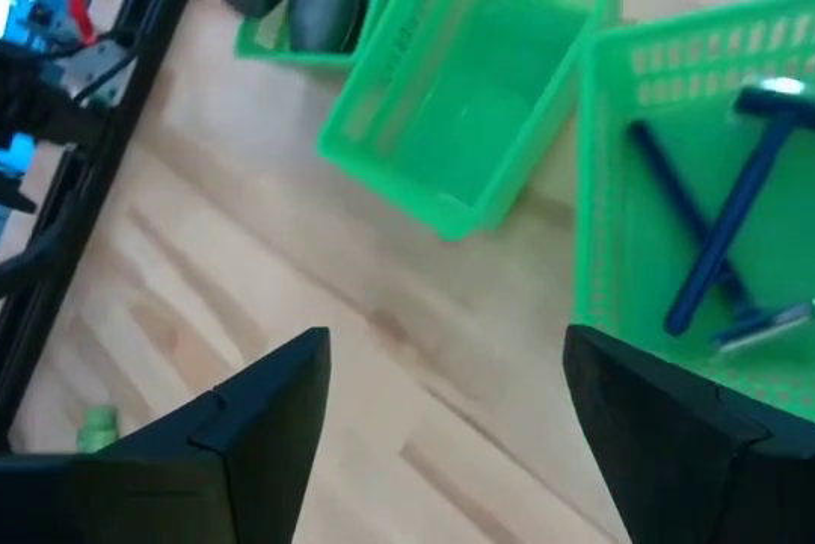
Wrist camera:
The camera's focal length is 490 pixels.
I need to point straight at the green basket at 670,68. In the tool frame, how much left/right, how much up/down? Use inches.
In the end effector's frame, pointing the fingers straight at the green basket at 670,68 calls for a shift of 4.0 inches to the right and 2.5 inches up.
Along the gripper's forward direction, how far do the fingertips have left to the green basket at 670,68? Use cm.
13.4 centimetres.
